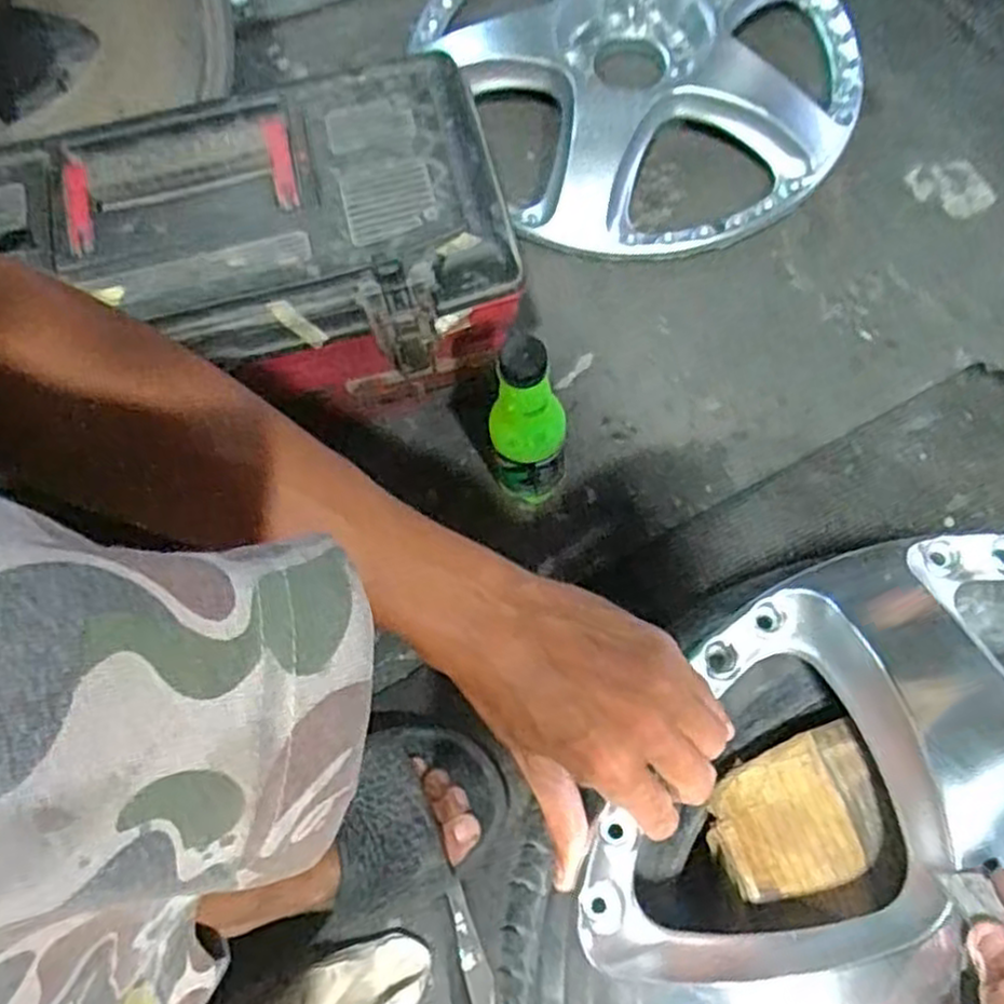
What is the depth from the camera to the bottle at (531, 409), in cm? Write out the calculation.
Opposite edges: (527, 333), (527, 505)
Actual span parallel to the image plane ≈ 12.4 cm
Apparent span = 505 - 333 = 172 px
Focal length ≈ 800 px
Distance = focal length × actual span / apparent span = 800 × 12.4 / 172 = 57.7 cm
